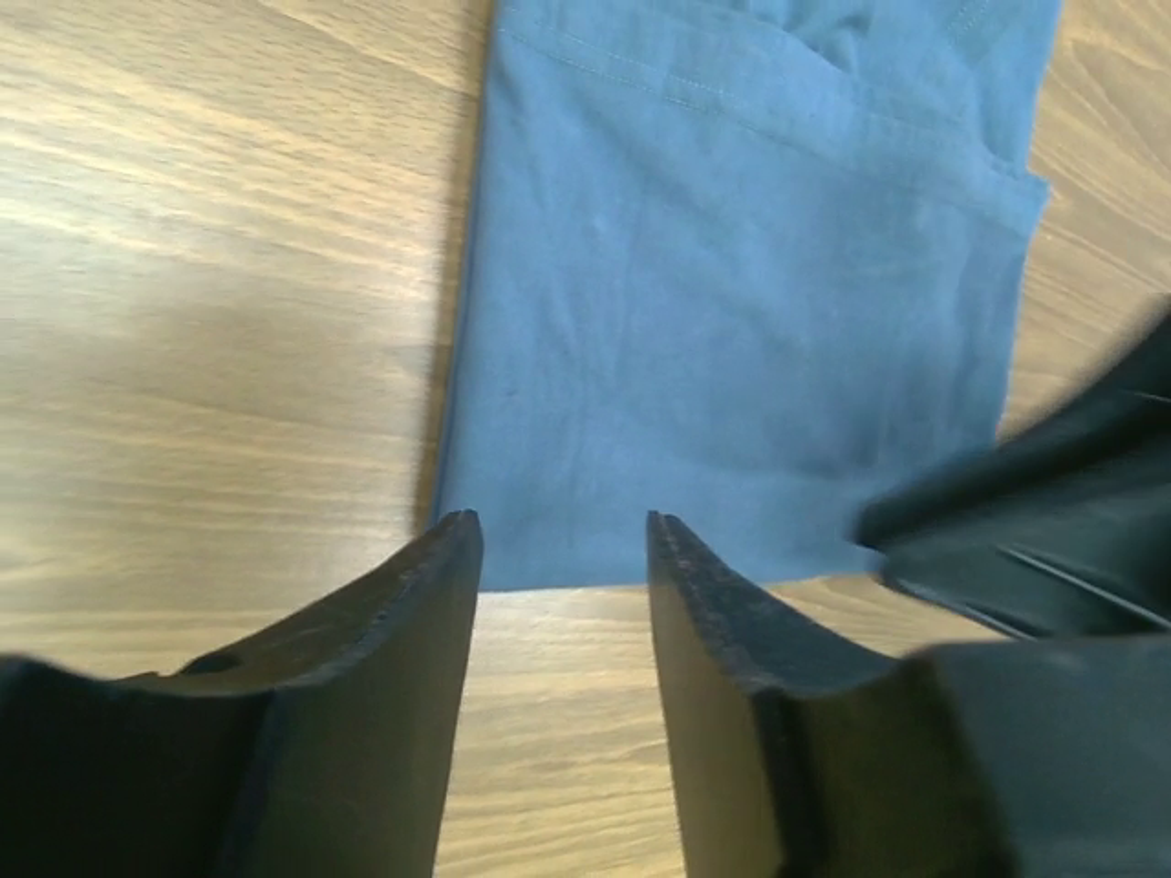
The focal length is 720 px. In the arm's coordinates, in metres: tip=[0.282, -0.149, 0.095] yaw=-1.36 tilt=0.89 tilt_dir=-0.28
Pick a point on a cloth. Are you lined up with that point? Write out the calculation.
Cloth: pixel (758, 211)
Spot straight below the gripper: (436, 471)
Error right in the picture ≈ 0.121 m
Error up in the picture ≈ 0.087 m
Picture right, in the arm's axes = (cos(yaw), sin(yaw)) = (cos(-1.36), sin(-1.36)) = (0.209, -0.978)
Picture up, in the arm's axes = (-sin(yaw), cos(yaw)) = (0.978, 0.209)
Move = error right × picture right + error up × picture up = 0.121 × (0.209, -0.978) + 0.087 × (0.978, 0.209) = (0.110, -0.100) m
Target = tip + move = (0.282, -0.149) + (0.110, -0.100) = (0.392, -0.249) m
Distance to move = √(0.110² + (-0.100)²) = 0.149 m
Lined up (within 0.02 m)? 0.149 ≥ 0.02, so no
